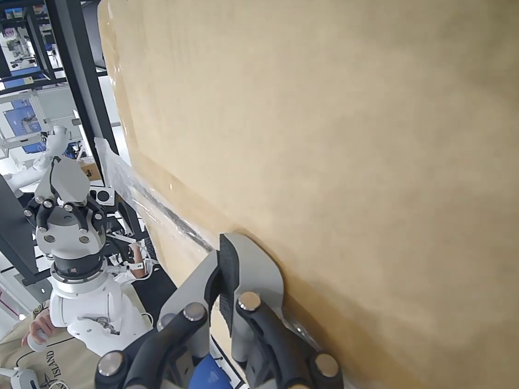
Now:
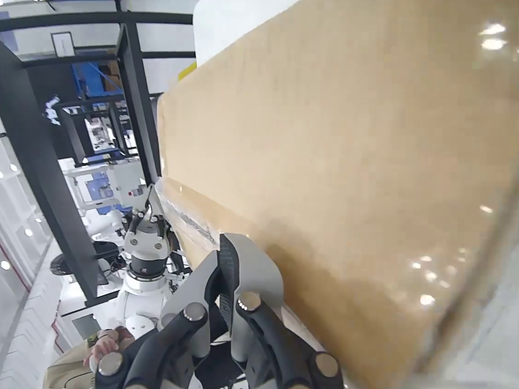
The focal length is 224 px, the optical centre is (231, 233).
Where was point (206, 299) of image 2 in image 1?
on the gripper
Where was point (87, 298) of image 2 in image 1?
[24, 274]
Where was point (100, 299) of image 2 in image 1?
[40, 275]
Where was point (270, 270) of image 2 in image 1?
moved
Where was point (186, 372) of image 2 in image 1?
on the gripper
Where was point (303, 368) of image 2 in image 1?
on the gripper
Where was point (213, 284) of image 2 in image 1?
on the gripper
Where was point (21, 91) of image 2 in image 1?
out of view
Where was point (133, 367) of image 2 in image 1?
on the gripper
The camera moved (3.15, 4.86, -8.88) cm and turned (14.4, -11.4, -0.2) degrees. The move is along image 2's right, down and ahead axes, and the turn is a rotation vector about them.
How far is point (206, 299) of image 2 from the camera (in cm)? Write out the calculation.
In image 1: it moves with the camera, so can't triangulate
Depth ≈ 9.5 cm
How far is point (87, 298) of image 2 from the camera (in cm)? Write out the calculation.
In image 1: (24, 274)
Lens distortion: too large to triangulate
Depth ≈ 72.8 cm
